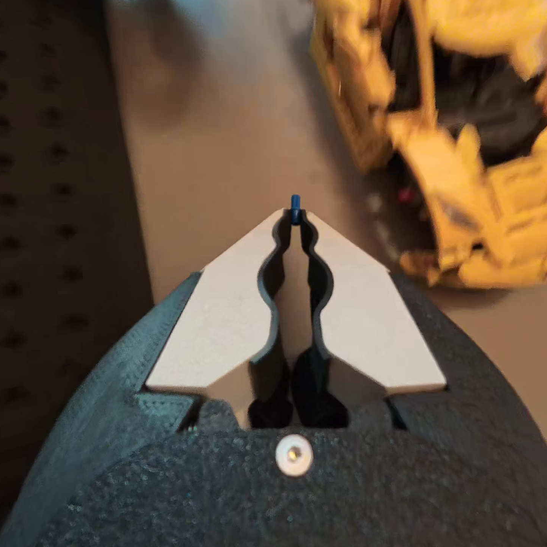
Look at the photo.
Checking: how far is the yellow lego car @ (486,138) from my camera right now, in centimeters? ~14.3 cm
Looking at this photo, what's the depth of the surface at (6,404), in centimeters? ~13.6 cm
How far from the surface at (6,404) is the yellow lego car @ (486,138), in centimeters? ~24.7 cm
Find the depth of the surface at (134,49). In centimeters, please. ~19.2 cm
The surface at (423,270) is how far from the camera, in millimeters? ~156 mm
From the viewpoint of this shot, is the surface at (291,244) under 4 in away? No
